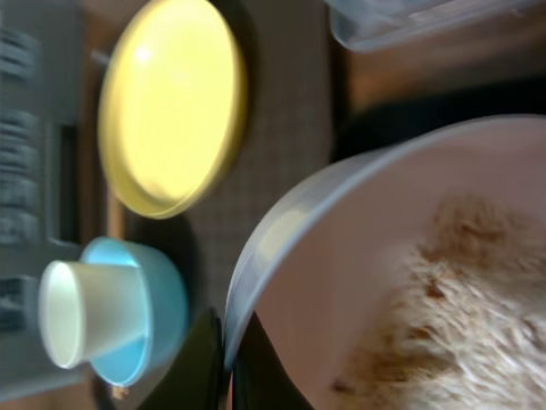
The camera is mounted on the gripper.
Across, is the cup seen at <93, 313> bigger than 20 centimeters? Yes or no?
no
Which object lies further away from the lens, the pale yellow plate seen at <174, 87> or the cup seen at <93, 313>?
the pale yellow plate
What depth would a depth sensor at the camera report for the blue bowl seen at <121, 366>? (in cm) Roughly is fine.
30 centimeters
